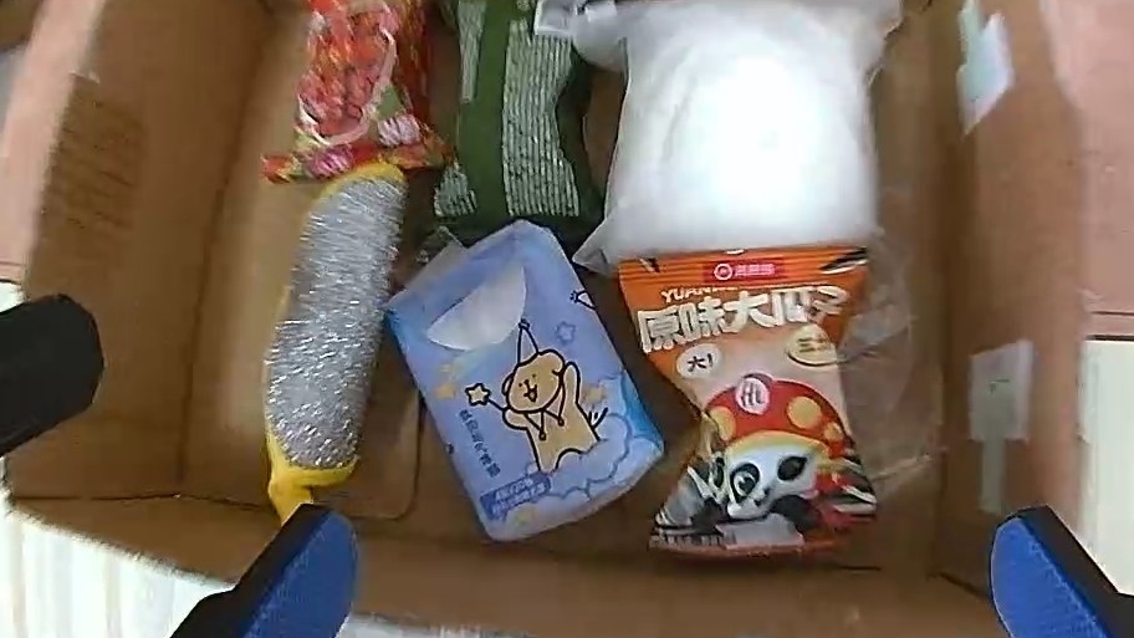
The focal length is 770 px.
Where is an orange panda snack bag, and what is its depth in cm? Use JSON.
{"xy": [742, 331], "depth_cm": 22.8}
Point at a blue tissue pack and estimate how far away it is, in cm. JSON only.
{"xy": [529, 393], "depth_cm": 22.3}
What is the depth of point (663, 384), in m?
0.24
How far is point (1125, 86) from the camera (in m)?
0.28
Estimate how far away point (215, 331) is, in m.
0.26
